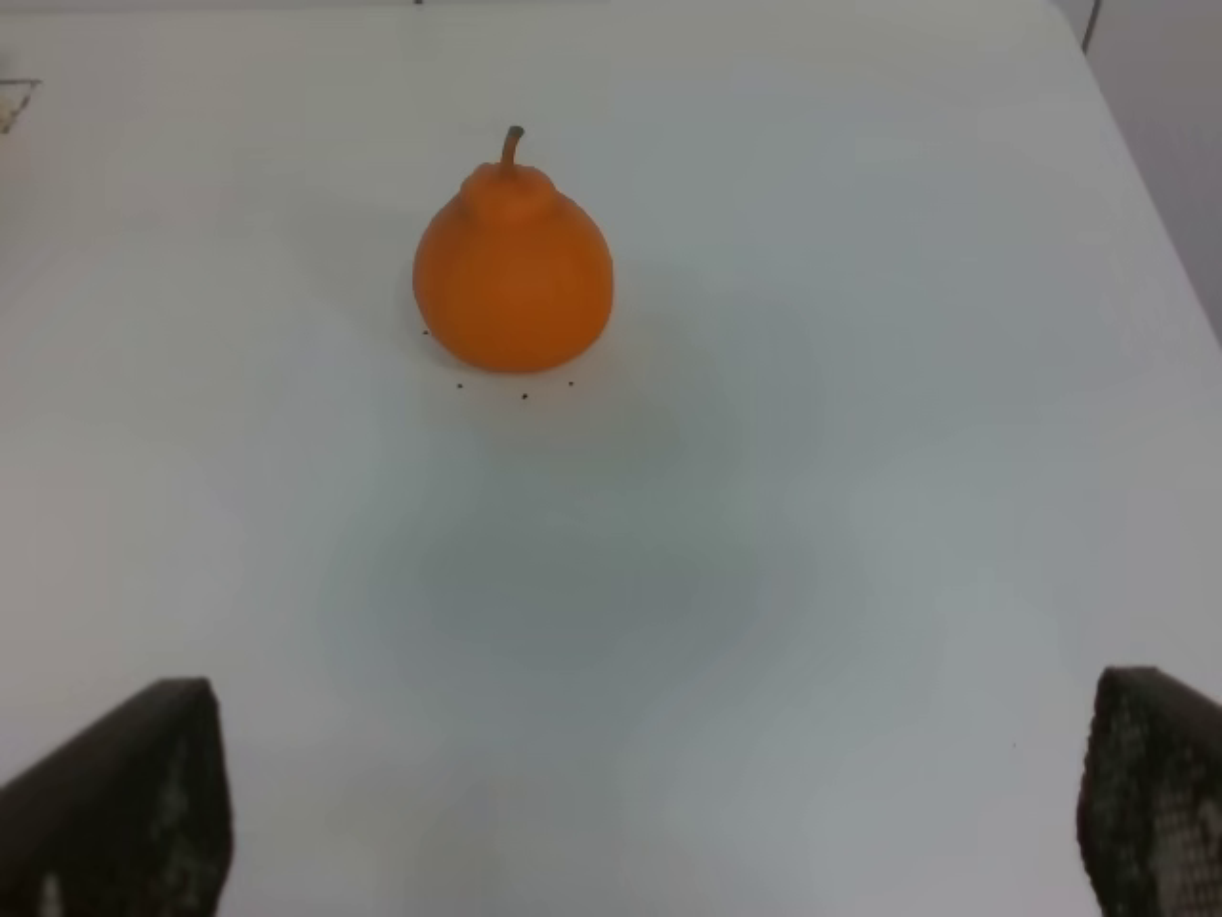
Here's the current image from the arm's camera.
width (the orange at (514, 260)):
81mm.
the orange at (514, 260) depth from viewpoint:
444mm.
